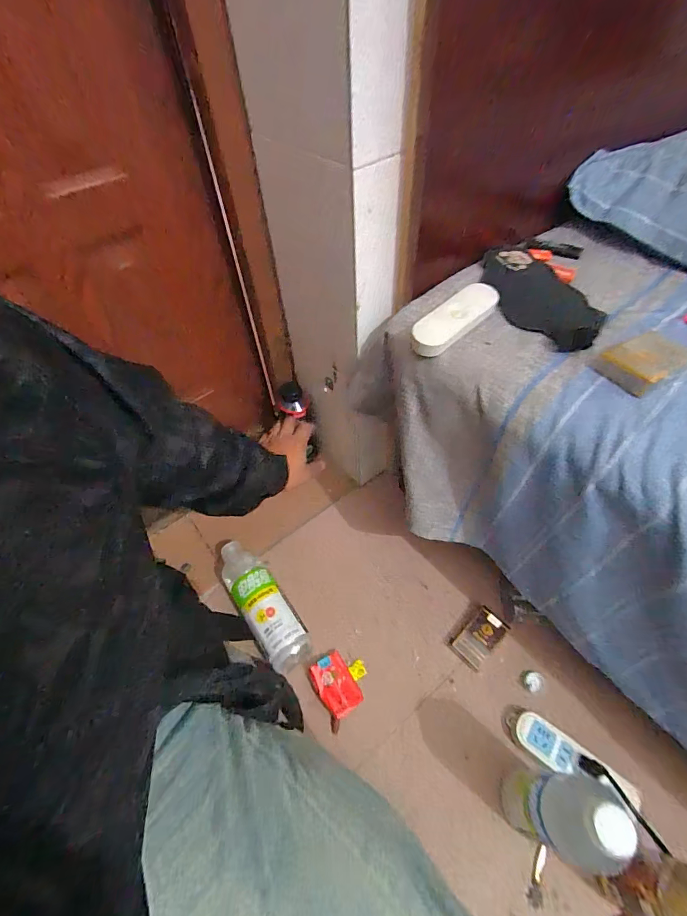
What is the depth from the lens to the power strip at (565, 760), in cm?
58.5
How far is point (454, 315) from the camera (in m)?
0.484
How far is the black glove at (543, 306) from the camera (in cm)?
52.2
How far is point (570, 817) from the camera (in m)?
0.437
